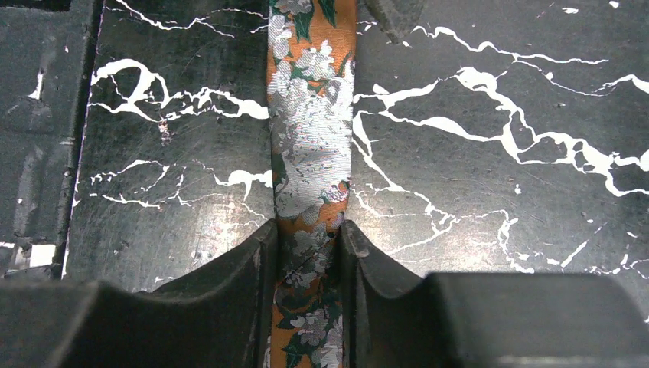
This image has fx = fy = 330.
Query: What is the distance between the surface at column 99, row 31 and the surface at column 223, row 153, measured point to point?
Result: roughly 84mm
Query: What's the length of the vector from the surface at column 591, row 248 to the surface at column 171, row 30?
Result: roughly 230mm
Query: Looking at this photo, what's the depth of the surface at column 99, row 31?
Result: roughly 157mm
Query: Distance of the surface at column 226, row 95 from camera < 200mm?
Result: yep
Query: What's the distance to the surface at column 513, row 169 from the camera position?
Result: roughly 162mm
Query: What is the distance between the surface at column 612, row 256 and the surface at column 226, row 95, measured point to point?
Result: roughly 203mm
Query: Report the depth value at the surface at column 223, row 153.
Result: roughly 155mm
